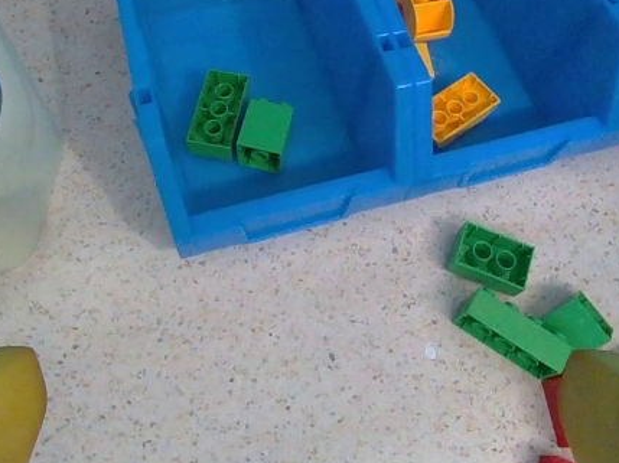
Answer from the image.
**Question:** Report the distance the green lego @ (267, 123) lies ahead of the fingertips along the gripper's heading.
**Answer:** about 11.7 in

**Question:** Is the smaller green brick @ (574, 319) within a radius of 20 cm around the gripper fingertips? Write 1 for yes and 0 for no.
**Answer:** 0

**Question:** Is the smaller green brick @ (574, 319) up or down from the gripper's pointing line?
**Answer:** down

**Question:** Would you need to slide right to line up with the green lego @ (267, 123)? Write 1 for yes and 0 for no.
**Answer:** 0

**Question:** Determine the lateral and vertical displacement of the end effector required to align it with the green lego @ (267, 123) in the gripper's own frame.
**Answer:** left 0.9 in and down 2.9 in

